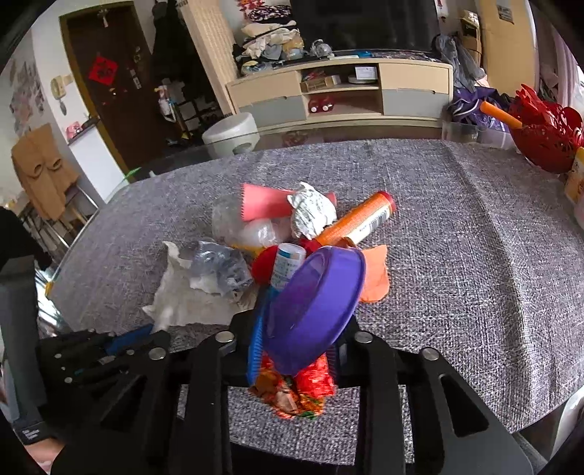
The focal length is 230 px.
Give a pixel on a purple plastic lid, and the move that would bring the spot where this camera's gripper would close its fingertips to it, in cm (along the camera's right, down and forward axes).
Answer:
(313, 311), offset (0.7, -1.1, -5.0)

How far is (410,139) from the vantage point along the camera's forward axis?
1.013 ft

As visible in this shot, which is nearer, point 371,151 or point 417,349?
point 417,349

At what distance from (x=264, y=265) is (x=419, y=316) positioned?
0.125 m

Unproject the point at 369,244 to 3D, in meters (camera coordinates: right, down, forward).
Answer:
(0.071, 0.003, 0.195)

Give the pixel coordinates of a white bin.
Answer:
(229,135)

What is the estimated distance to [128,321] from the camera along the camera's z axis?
19.5 centimetres

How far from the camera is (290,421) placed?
0.368 feet

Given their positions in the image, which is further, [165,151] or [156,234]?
[165,151]

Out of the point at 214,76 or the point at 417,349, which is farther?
the point at 214,76

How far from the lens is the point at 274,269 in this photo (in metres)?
0.158

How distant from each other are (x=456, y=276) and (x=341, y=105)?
1.573 metres

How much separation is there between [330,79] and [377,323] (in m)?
1.541

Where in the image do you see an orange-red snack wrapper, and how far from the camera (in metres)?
(292,394), 0.097 metres

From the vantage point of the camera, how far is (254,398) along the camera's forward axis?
12.8 cm

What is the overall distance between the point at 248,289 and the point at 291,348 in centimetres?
12.0

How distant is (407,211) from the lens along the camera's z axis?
0.209 metres

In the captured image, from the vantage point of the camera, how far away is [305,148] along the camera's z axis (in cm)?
34.2

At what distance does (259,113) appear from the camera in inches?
53.16

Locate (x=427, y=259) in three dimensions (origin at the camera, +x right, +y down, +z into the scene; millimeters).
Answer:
(117, 16, 168)
